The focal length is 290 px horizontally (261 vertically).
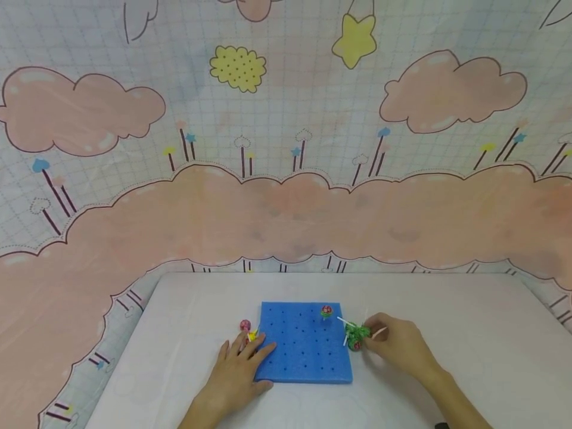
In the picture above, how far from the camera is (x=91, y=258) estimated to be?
0.540 metres

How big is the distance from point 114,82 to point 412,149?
1.732 feet

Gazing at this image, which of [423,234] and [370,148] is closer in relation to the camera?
[370,148]

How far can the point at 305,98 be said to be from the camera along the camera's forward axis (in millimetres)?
486

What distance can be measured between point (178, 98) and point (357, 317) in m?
0.621

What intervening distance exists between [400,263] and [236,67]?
0.663 metres

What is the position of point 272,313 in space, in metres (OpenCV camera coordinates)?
(-0.033, 0.265, 0.687)

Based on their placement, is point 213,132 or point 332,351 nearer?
point 213,132

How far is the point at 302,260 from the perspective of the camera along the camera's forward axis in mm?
792

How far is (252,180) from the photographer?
60.6 centimetres

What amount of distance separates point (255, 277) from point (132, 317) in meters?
0.332

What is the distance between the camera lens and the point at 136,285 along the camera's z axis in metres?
0.700

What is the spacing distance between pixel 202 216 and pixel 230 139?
0.229 meters

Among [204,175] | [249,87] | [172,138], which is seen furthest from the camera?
[204,175]

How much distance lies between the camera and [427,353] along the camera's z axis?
486mm

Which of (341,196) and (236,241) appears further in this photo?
(236,241)

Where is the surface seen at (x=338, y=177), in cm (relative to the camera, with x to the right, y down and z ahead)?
(10.9, -8.6, 60.3)

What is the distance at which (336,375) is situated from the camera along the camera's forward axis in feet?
1.865

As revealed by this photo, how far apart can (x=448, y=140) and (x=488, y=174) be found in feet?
0.434

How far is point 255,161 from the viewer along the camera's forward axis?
0.573 m

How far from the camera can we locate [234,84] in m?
0.477

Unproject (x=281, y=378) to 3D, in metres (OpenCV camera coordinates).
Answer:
(-0.009, 0.352, 0.554)

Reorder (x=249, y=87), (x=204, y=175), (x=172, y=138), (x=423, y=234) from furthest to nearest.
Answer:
(x=423, y=234) → (x=204, y=175) → (x=172, y=138) → (x=249, y=87)
